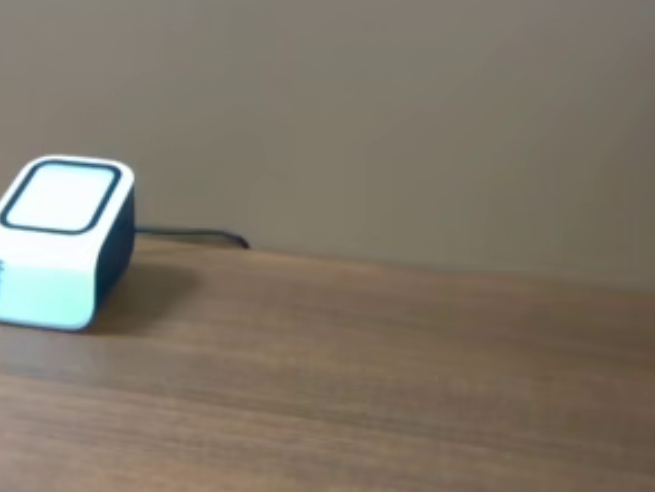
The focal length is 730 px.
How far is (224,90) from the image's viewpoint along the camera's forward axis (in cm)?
59.6

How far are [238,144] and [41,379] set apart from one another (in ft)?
0.864

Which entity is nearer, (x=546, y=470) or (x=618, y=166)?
(x=546, y=470)

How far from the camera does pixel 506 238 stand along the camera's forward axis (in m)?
0.623

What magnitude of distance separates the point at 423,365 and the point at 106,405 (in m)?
0.207

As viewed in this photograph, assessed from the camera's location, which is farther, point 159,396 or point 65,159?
point 65,159

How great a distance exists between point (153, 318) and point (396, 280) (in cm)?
20.5

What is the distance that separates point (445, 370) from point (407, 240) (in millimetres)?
170

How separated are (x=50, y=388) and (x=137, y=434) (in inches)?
2.90

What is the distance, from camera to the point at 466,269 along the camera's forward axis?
2.100 feet

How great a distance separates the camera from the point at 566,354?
20.50 inches

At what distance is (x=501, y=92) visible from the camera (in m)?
0.575

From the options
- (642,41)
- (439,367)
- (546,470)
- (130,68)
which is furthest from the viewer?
(130,68)

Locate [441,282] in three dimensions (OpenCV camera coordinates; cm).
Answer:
(9.4, 3.1, 61.0)

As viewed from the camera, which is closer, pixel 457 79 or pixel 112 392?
pixel 112 392

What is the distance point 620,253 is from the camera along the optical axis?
0.619m

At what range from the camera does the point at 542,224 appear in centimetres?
61.5

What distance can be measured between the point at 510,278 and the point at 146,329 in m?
0.313

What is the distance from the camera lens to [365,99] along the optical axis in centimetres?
58.8

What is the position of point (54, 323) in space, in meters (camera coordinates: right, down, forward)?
(-0.188, 0.053, 0.488)

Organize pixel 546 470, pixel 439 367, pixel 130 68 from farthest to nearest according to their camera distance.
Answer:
1. pixel 130 68
2. pixel 439 367
3. pixel 546 470

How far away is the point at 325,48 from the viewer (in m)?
0.574

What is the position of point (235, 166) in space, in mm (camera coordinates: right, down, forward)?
(-79, -67, 622)
